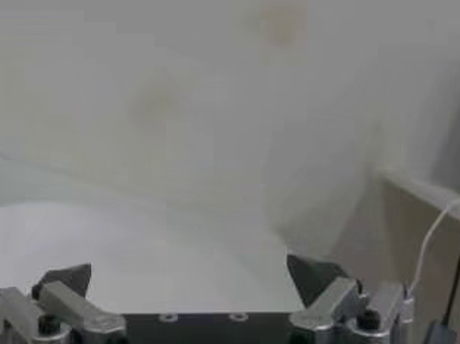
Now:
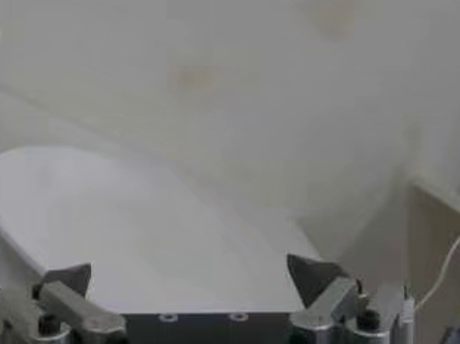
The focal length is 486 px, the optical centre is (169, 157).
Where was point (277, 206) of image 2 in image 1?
[254, 219]
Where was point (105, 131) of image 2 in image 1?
[73, 171]
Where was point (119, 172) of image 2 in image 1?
[86, 217]
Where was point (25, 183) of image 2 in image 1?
out of view
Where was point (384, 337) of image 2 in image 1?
on the gripper
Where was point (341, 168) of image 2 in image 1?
[312, 173]
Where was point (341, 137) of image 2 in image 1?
[307, 143]
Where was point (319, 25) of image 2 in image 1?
[268, 38]
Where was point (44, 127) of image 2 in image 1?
[10, 178]
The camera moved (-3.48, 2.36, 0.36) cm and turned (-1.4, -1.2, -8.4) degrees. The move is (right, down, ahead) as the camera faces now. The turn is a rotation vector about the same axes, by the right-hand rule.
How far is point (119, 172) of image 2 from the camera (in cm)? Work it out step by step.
In image 1: (86, 217)
Lens distortion: small
Without the rotation = (86, 217) rotated by (1.4, 1.2, 8.4) degrees = (90, 193)
Disparity in x = 90 - 119 = -29 px
Pixels from centre = 90 - 169 = -79 px
Depth = (focal length × move right - pixels from centre × move ahead) / disparity = (486 × (-3.48) - (-79) × 0.36) / (-29) = (-1691.28 - (-28.44)) / (-29) = -1662.84 / (-29) = 57.3 cm
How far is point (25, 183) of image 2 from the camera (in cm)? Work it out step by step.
In image 1: out of view, so can't triangulate
Estimated depth ≈ 43.6 cm
